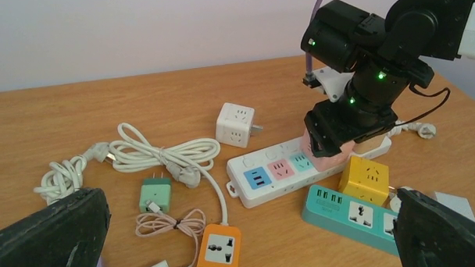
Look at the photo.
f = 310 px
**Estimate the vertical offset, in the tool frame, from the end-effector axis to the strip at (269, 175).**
Down: 9.5 in.

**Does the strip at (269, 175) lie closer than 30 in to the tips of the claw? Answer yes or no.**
Yes.

